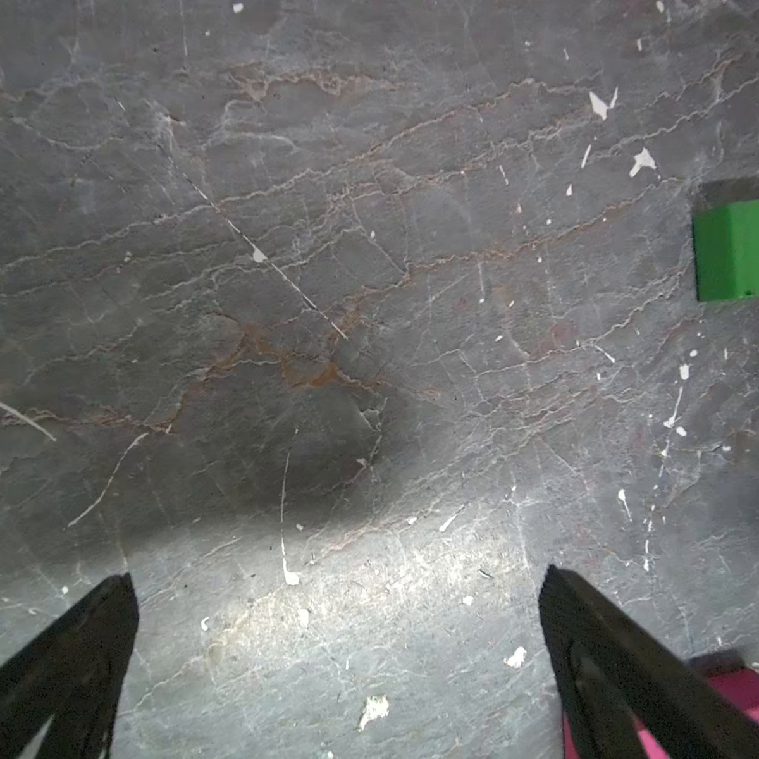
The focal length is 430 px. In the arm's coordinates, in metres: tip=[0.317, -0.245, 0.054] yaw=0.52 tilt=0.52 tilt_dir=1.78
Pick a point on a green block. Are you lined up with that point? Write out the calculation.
Green block: at (747, 235)
Where the gripper would land: (317, 536)
Gap right in the picture ≈ 0.142 m
Gap up in the picture ≈ 0.091 m
Picture right, in the arm's axes = (cos(yaw), sin(yaw)) = (cos(0.52), sin(0.52)) = (0.868, 0.497)
Picture up, in the arm's axes = (-sin(yaw), cos(yaw)) = (-0.497, 0.868)
Move = gap right × picture right + gap up × picture up = 0.142 × (0.868, 0.497) + 0.091 × (-0.497, 0.868) = (0.078, 0.150) m
Goal = tip + move = (0.317, -0.245) + (0.078, 0.150) = (0.395, -0.095) m
Distance to move = √(0.078² + 0.150²) = 0.169 m
Lined up (within 0.02 m)? 0.169 ≥ 0.02, so no
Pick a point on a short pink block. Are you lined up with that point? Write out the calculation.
Short pink block: at (743, 686)
Where the gripper would land: (317, 536)
Gap right in the picture ≈ 0.155 m
Gap up in the picture ≈ -0.059 m
Picture right, in the arm's axes = (cos(yaw), sin(yaw)) = (cos(0.52), sin(0.52)) = (0.868, 0.497)
Picture up, in the arm's axes = (-sin(yaw), cos(yaw)) = (-0.497, 0.868)
Move = gap right × picture right + gap up × picture up = 0.155 × (0.868, 0.497) + (-0.059) × (-0.497, 0.868) = (0.164, 0.026) m
Goal = tip + move = (0.317, -0.245) + (0.164, 0.026) = (0.481, -0.219) m
Distance to move = √(0.164² + 0.026²) = 0.166 m
Lined up (within 0.02 m)? 0.166 ≥ 0.02, so no
